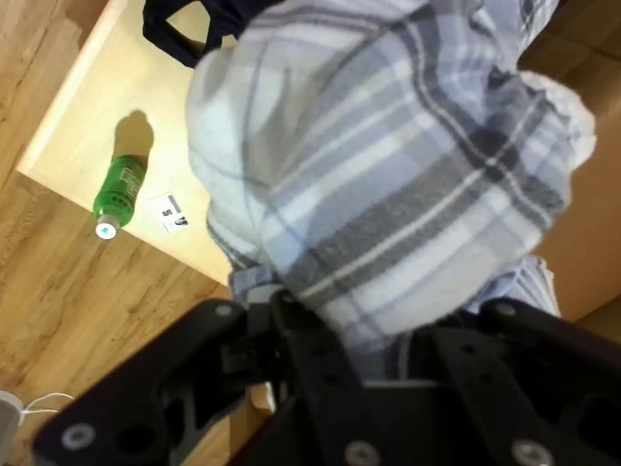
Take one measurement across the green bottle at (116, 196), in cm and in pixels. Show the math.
Real span ~ 6.0 cm
Endpoints: (99, 191), (135, 202)
Span in the image = sqrt((135 - 99)**2 + (202 - 191)**2) = 38 px
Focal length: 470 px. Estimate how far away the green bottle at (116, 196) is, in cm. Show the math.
Depth = focal length * real span / span in the image = 470 * 6.0 / 38 = 74.2 cm
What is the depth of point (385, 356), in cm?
11.8
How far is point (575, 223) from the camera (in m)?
1.033
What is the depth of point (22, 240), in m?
1.523
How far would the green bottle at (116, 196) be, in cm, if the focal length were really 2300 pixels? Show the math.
Depth = focal length * real span / span in the image = 2300 * 6.0 / 38 = 363.2 cm
